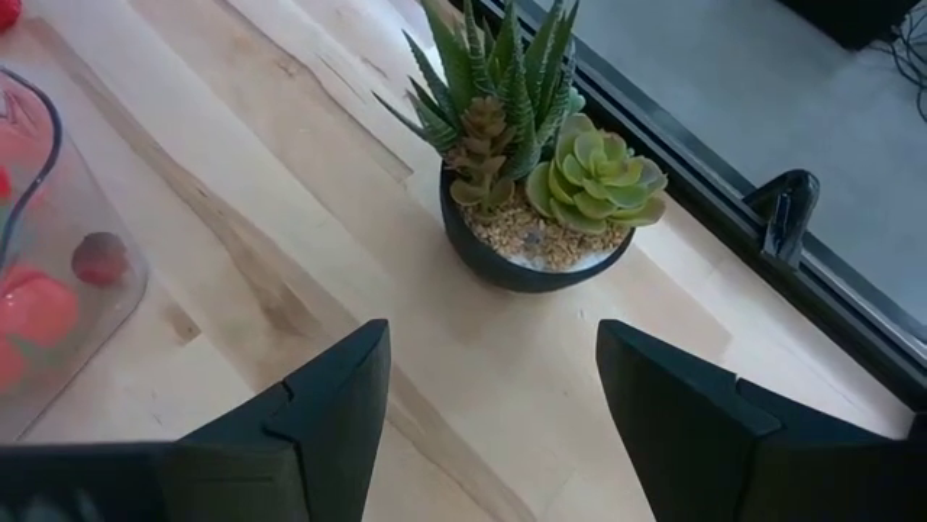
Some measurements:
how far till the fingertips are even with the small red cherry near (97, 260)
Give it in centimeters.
Roughly 12.0 cm.
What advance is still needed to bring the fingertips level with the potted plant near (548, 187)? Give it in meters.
It's 0.120 m.
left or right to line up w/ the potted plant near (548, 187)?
Should be right.
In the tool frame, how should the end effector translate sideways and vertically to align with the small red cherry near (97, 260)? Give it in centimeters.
It's 19.1 cm to the left and 2.5 cm down in the gripper's frame.
